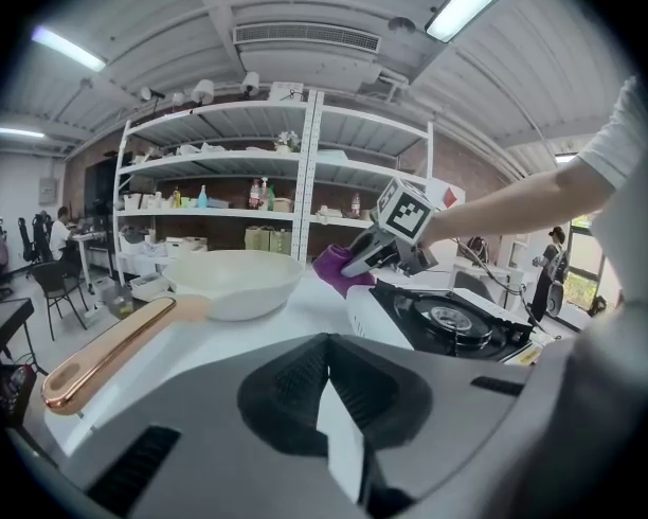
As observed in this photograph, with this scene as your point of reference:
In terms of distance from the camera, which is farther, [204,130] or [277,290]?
[204,130]

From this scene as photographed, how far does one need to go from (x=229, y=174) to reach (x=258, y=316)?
1.808 m

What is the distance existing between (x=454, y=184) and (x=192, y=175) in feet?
11.235

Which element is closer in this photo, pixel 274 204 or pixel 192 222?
pixel 274 204

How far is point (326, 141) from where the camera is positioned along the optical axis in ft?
4.861

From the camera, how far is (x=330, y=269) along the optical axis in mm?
305

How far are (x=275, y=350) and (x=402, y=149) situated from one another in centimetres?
197.4

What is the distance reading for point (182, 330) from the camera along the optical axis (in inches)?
8.45

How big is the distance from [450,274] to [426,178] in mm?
998

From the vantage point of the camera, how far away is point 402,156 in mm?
1679

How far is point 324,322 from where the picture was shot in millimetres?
318

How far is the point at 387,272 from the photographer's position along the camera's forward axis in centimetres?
140.5

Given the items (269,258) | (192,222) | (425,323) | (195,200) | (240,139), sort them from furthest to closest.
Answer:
(192,222), (240,139), (195,200), (269,258), (425,323)

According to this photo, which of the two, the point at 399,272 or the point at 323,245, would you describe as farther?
the point at 323,245

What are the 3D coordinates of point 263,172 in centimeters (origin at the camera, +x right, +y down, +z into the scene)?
(-60.1, -86.4, 141.0)

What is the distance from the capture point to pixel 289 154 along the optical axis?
0.977 meters

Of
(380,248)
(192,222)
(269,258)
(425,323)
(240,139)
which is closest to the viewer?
(425,323)

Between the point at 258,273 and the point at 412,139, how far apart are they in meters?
1.655

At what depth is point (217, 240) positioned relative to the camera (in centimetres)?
165.7

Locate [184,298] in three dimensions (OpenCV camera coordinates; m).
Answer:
(-0.166, 0.047, 0.153)

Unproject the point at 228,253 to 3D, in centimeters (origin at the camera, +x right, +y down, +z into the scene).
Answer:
(-28.9, -1.7, 44.2)

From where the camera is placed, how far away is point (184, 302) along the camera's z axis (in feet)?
0.465

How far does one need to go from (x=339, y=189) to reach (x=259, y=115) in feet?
3.453
